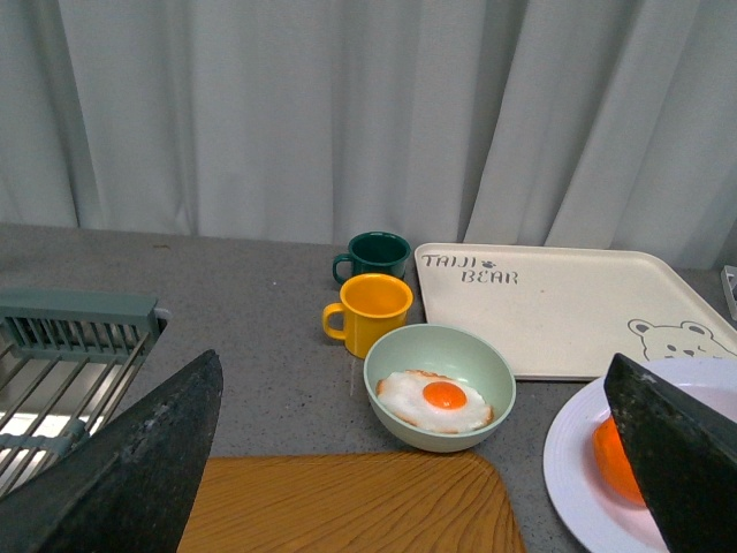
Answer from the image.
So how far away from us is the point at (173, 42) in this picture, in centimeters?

The camera is separated from the point at (173, 42) by 56.1 centimeters.

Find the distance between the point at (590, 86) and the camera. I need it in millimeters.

The range from the camera to the point at (590, 86) is 578 millimeters.

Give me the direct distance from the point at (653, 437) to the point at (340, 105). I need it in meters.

The straight-line distance between the point at (653, 437) and the point at (340, 105) is 0.581 meters.

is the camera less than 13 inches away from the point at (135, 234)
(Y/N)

N

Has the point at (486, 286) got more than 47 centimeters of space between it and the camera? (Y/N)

Y

